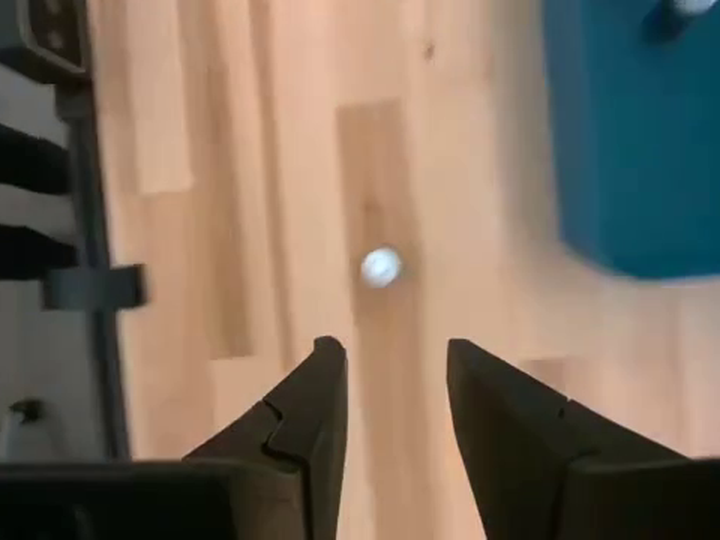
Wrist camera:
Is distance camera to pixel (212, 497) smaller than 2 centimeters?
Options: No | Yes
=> No
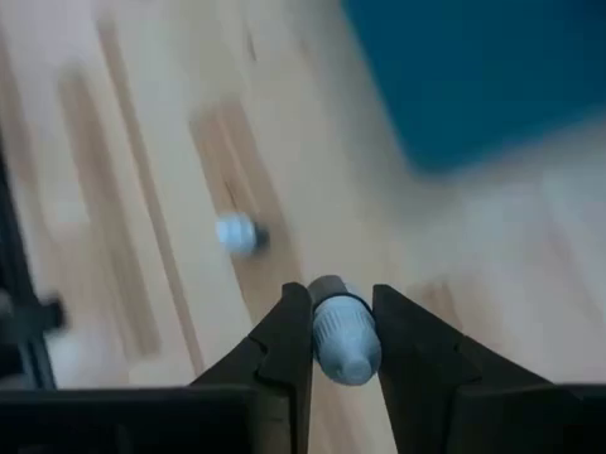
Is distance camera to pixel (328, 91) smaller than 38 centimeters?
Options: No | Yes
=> Yes
